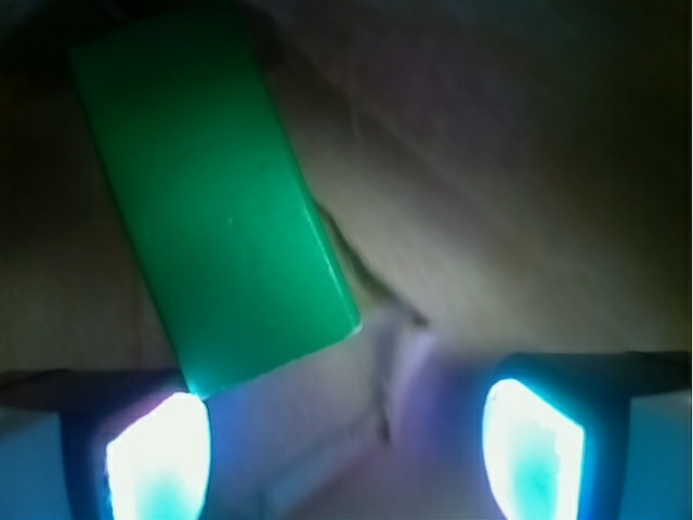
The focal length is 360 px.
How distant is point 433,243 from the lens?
0.344ft

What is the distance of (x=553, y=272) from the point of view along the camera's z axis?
0.361 ft

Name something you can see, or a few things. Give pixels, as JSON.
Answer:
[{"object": "green block", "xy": [211, 199]}]

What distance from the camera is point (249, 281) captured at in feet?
0.283

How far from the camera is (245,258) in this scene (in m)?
0.086

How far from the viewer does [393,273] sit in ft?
0.339

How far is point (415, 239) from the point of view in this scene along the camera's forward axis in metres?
0.104
